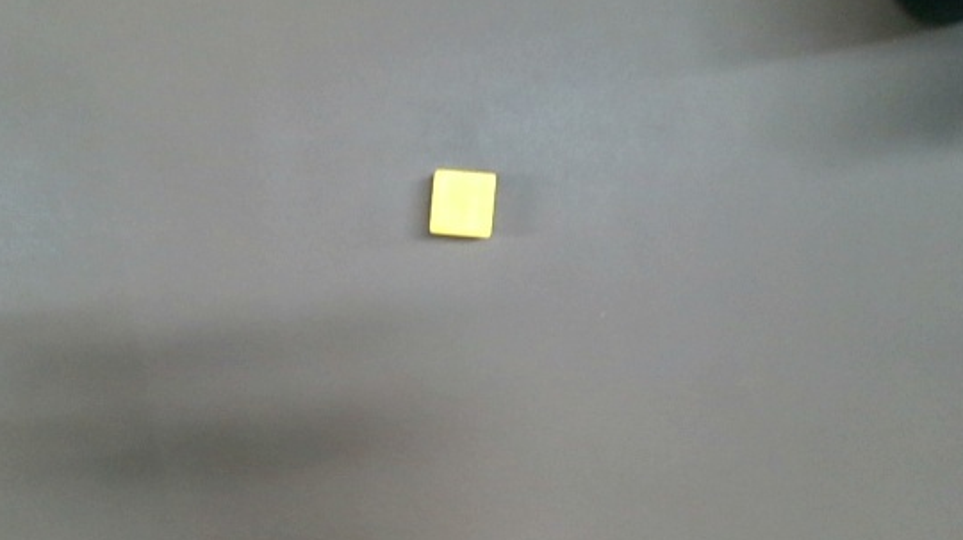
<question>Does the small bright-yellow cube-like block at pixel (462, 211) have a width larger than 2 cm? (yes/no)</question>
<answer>Yes.</answer>
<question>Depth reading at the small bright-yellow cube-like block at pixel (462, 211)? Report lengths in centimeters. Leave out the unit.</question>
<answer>55.8</answer>
